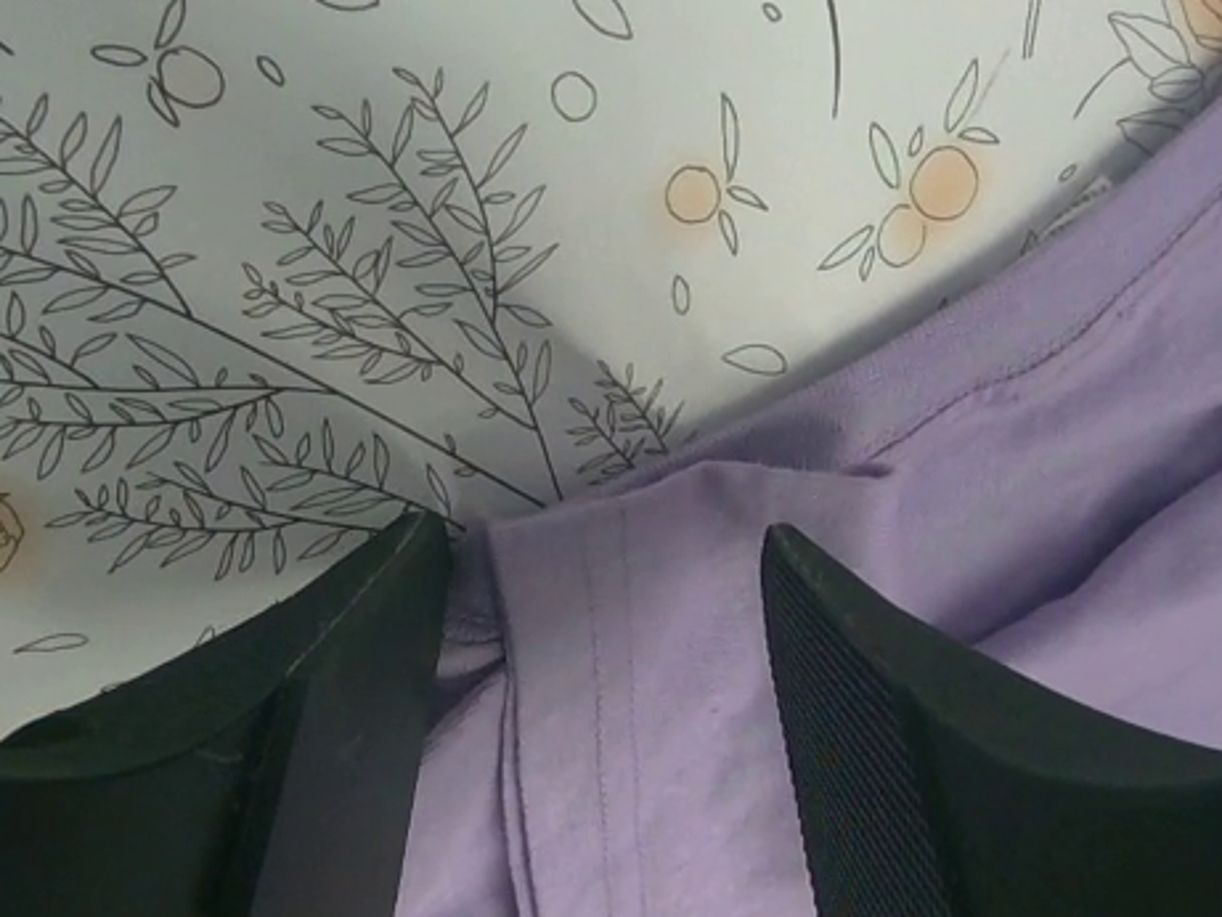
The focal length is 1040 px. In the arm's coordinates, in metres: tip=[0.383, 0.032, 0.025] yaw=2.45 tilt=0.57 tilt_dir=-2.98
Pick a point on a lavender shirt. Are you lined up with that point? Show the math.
Lavender shirt: pixel (1165, 470)
Where the gripper would land: (580, 521)
Offset right in the picture ≈ 0.116 m
Offset up in the picture ≈ -0.013 m (measured parallel to the ground, though from here the point appears above the landing spot)
Picture right, in the arm's axes = (cos(yaw), sin(yaw)) = (cos(2.45), sin(2.45)) = (-0.770, 0.638)
Picture up, in the arm's axes = (-sin(yaw), cos(yaw)) = (-0.638, -0.770)
Move = offset right × picture right + offset up × picture up = 0.116 × (-0.770, 0.638) + (-0.013) × (-0.638, -0.770) = (-0.081, 0.084) m
Target = tip + move = (0.383, 0.032) + (-0.081, 0.084) = (0.302, 0.116) m
Length of the move = √((-0.081)² + 0.084²) = 0.117 m
Lined up (within 0.02 m)? 0.117 ≥ 0.02, so no
